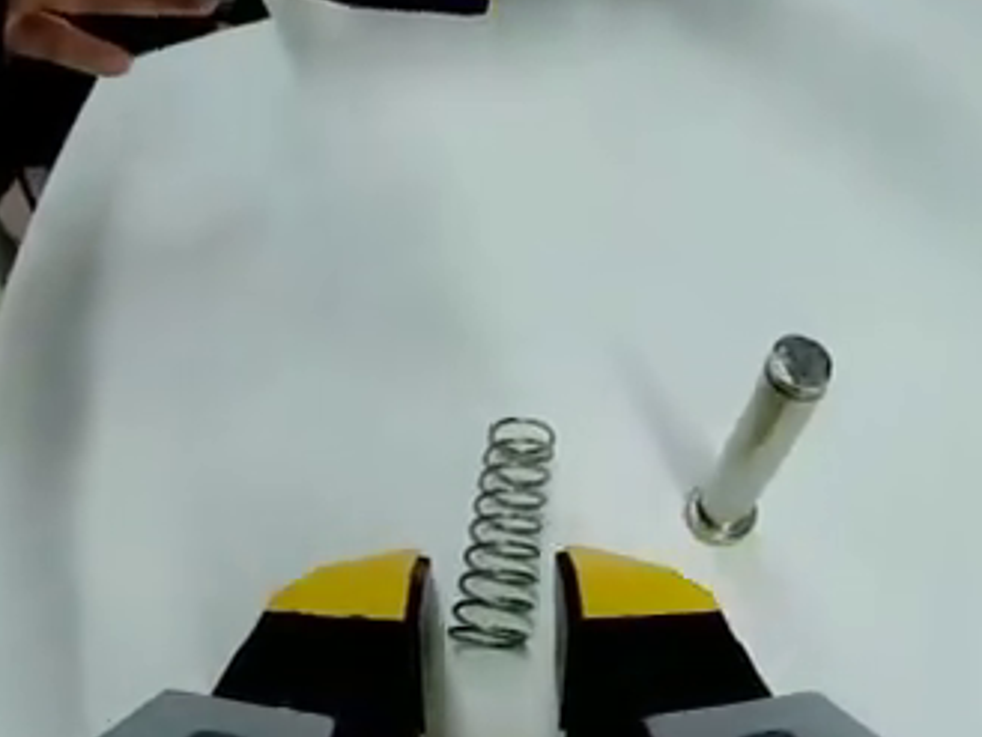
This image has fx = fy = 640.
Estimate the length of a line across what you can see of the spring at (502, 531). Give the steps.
Real size ≈ 1.6 cm
Endpoints: (468, 526), (542, 538)
Size in pixels = √((542 − 468)² + (538 − 526)²) = 75 px
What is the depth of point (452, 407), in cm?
15.9
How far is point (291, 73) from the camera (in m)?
0.325
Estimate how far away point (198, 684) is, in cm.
10.6
